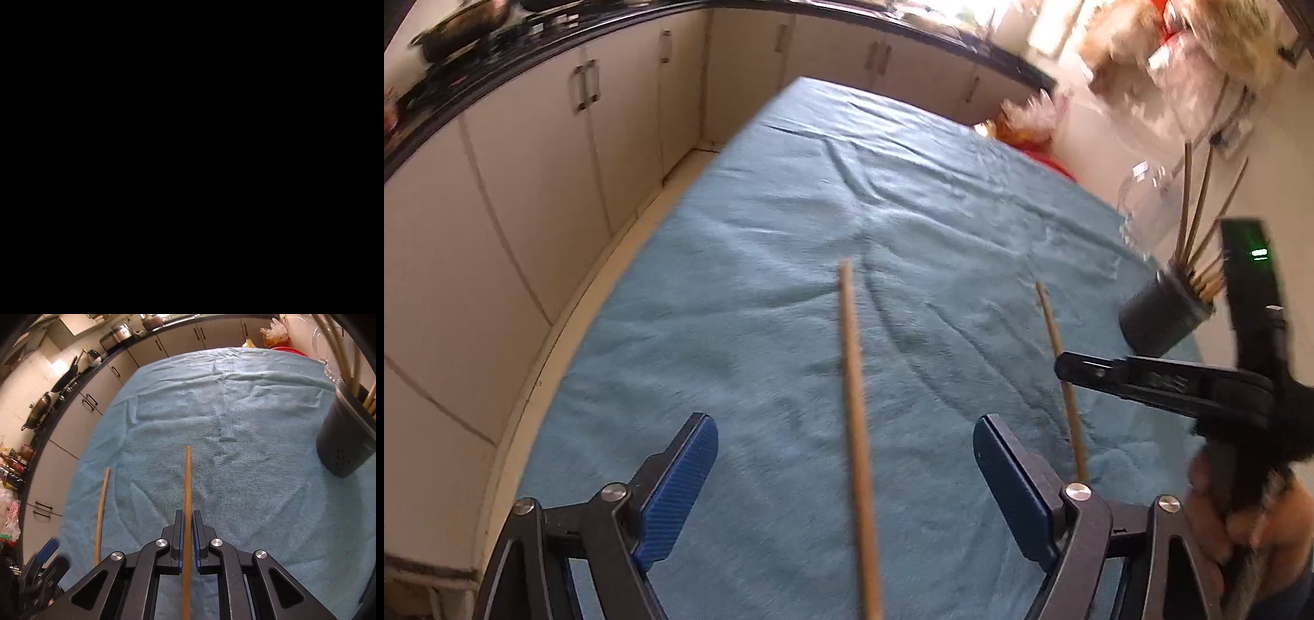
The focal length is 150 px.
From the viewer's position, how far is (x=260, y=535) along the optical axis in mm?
116

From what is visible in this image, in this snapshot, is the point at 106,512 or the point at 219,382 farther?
the point at 219,382

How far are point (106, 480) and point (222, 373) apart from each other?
29.1 cm

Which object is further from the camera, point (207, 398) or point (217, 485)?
point (207, 398)

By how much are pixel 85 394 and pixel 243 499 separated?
1116 mm

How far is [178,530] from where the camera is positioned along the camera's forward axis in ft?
0.301

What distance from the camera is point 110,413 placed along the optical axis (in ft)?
0.980

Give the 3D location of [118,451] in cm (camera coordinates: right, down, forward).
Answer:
(-11.4, -4.2, 22.4)

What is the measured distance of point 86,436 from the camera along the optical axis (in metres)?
0.789

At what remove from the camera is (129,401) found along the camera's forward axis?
11.37 inches

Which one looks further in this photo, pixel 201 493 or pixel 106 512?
pixel 106 512

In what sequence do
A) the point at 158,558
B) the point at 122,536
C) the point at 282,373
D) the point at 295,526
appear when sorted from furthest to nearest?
the point at 282,373, the point at 122,536, the point at 295,526, the point at 158,558

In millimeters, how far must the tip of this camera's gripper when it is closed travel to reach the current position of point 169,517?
31

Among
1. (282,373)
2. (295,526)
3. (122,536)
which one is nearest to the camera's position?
(295,526)

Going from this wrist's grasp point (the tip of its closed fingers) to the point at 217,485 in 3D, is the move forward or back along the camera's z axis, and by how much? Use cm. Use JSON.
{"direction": "forward", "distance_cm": 2.0}

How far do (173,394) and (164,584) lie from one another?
29.3cm

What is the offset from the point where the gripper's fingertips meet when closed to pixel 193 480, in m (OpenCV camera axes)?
(0.008, -0.032, 0.031)

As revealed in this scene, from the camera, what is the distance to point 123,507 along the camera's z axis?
177 mm

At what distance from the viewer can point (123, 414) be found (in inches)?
10.71

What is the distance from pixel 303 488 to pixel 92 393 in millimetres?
1196

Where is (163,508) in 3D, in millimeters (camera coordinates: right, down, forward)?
(-24, 35, 159)

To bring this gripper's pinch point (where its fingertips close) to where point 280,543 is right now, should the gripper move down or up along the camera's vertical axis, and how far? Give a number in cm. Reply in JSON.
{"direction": "down", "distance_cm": 2.7}

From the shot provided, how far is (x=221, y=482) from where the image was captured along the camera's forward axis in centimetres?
14.9

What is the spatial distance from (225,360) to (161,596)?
444 millimetres

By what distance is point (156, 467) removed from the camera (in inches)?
7.23

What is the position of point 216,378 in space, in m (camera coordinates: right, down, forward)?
(0.059, -0.187, 0.224)

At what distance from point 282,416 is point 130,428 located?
249mm
